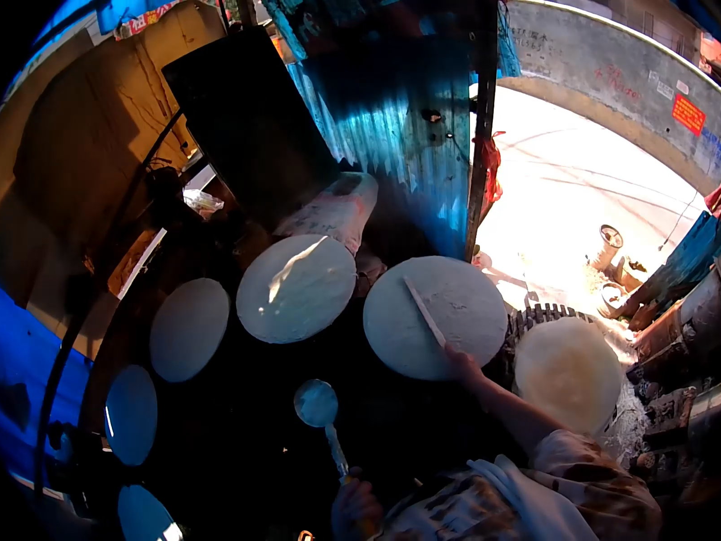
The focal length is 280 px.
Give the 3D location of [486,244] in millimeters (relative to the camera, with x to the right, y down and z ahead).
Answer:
(1040, -219, 2110)

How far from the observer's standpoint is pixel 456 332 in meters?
0.64

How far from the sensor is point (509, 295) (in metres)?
1.54

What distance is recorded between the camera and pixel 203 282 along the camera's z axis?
33.25 inches

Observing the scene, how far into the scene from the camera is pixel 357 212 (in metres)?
1.18

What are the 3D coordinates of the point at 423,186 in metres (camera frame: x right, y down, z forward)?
(0.285, -0.391, 1.210)

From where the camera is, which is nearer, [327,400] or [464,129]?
[327,400]

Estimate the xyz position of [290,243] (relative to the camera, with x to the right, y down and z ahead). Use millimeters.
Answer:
(-230, -87, 880)

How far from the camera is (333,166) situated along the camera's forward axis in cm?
131.3

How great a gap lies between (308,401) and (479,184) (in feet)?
3.45

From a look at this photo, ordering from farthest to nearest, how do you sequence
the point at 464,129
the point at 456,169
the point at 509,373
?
the point at 456,169, the point at 464,129, the point at 509,373

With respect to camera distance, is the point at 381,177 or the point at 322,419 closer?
the point at 322,419

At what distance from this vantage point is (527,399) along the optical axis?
55.1 cm

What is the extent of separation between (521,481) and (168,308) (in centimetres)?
110.8

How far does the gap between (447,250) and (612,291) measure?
56.04 inches

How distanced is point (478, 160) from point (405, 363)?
0.86 metres

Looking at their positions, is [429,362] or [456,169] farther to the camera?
[456,169]

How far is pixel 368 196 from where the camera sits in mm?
1240

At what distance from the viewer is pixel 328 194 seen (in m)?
1.22

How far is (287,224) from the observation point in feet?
3.95

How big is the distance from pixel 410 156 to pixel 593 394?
3.664 feet

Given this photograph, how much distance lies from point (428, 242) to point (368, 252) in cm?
36.2

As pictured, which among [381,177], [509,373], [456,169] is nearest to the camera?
[509,373]
